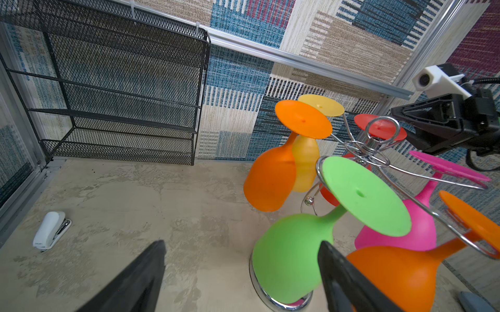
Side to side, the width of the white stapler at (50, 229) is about 4 cm.
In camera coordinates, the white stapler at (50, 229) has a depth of 33 cm.
